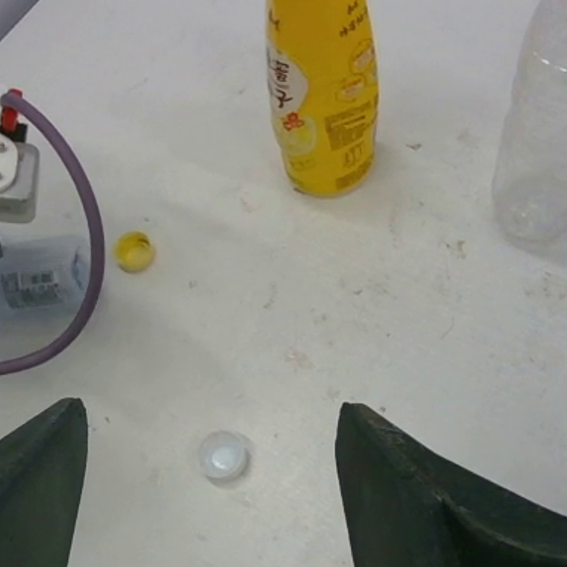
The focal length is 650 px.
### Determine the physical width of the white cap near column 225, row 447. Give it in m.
0.03 m.

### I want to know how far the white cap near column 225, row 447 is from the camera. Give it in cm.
42 cm.

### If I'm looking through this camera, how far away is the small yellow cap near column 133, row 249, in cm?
51 cm.

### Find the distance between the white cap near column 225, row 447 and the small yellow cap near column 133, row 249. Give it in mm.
182 mm.

